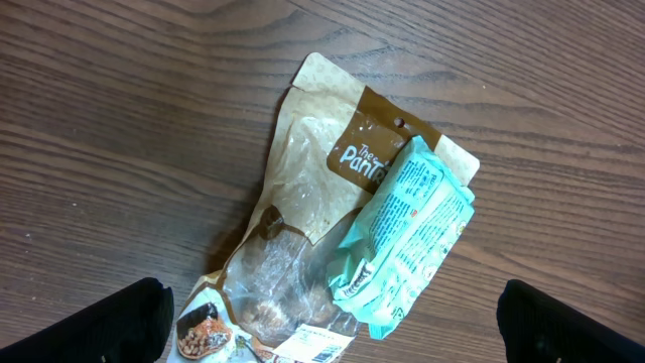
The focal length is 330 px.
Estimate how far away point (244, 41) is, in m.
0.205
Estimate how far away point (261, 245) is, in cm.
20.8
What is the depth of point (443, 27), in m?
0.222
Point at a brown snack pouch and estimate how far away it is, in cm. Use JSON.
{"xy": [260, 312], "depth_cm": 22.3}
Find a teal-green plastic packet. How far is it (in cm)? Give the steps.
Pixel: (410, 222)
Opposite edges: (351, 311), (448, 167)
Size in the image = sqrt((448 - 351)**2 + (311 - 167)**2) = 174 px
Real size ~ 11.6 cm
Distance from the camera = focal length * real size / size in the image = 330 * 11.6 / 174 = 22.0 cm
